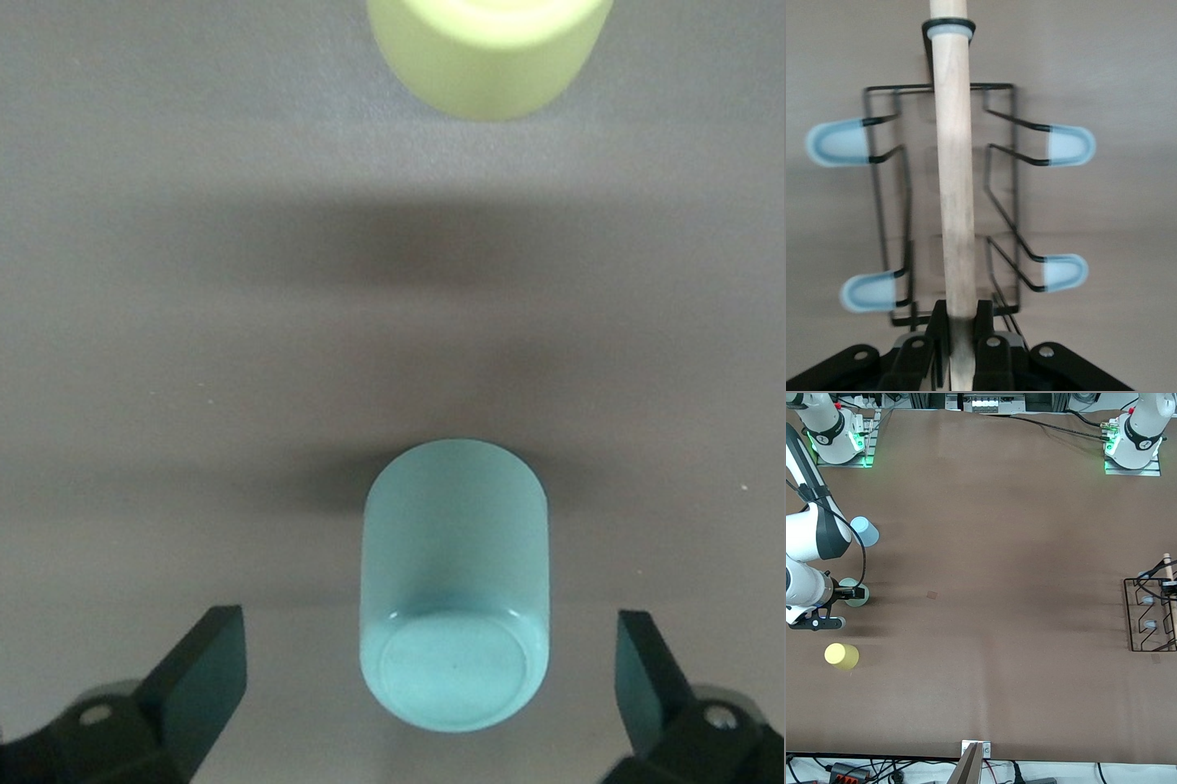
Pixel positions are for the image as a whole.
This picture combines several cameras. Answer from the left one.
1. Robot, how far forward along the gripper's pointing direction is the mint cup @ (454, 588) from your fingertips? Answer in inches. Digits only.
0.5
